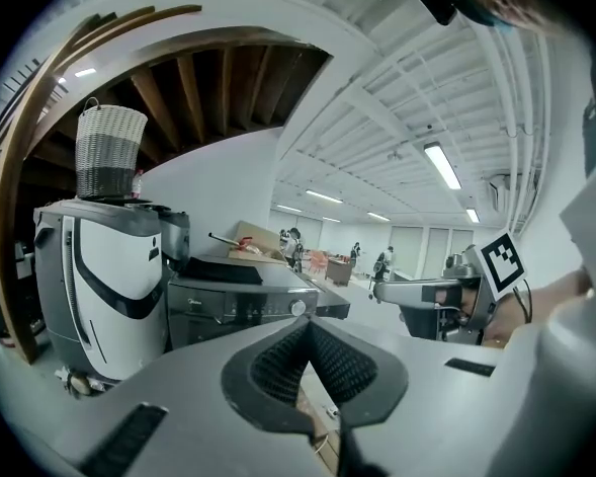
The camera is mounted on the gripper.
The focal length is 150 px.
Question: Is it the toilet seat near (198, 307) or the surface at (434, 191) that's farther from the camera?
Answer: toilet seat not found

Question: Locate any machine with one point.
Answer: (237, 305)

